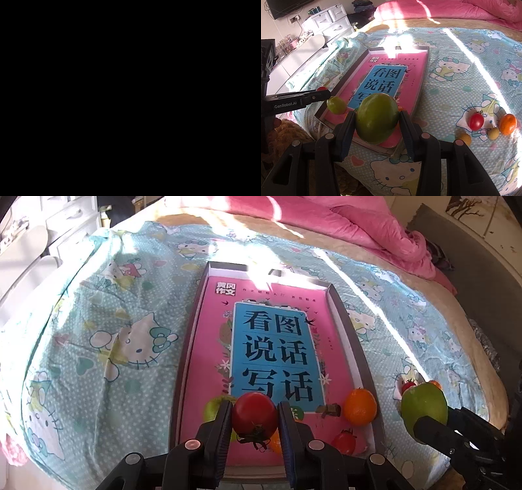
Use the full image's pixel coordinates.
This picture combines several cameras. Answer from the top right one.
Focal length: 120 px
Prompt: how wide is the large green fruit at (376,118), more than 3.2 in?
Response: no

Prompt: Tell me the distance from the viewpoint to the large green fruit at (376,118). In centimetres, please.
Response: about 9.9 cm

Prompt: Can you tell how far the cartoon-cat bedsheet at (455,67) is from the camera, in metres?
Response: about 0.264 m

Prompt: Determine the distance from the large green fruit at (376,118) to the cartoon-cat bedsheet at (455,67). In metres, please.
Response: about 0.277 m

